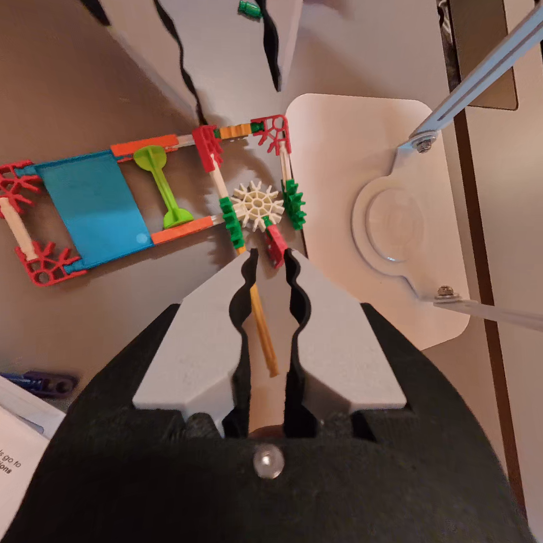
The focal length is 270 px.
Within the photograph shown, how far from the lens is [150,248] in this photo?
0.556ft

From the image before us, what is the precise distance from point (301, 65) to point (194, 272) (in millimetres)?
186

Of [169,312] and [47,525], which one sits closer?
[47,525]

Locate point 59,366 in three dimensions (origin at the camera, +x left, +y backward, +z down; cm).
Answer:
(12.0, -14.9, 5.4)

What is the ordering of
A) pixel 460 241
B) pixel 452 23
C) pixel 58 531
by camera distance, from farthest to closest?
pixel 452 23
pixel 460 241
pixel 58 531

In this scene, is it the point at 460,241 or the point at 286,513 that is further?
the point at 460,241

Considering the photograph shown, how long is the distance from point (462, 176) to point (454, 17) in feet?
0.550

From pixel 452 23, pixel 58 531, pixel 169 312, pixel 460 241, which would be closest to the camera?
pixel 58 531

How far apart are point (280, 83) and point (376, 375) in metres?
0.159

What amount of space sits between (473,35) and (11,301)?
0.474m

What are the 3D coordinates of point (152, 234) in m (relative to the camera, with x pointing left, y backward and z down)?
(0.071, -0.158, -0.022)

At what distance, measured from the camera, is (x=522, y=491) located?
27.8cm

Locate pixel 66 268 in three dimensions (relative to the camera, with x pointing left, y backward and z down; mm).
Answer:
(112, -145, -1)

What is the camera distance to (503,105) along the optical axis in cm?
30.5

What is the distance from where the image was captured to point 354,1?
0.239m

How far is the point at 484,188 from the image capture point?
0.937 ft

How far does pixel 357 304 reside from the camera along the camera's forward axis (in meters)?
0.094

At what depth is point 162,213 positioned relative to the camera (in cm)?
17.3

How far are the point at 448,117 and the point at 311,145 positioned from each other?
0.336ft

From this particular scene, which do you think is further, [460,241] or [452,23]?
[452,23]

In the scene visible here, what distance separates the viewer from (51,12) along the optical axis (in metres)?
0.159

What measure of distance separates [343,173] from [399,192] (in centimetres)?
5.3

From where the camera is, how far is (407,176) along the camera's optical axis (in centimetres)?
24.1
